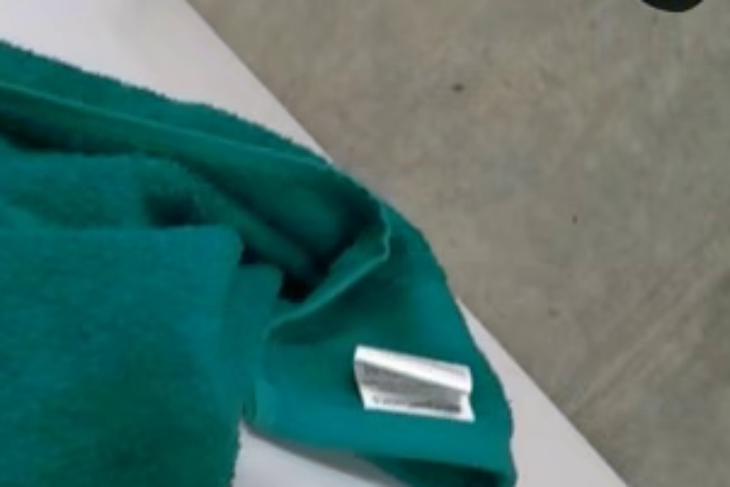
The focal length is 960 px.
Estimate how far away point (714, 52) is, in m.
0.536
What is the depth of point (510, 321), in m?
0.605
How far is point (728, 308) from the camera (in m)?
0.516
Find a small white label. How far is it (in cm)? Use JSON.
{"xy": [413, 384], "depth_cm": 36.2}
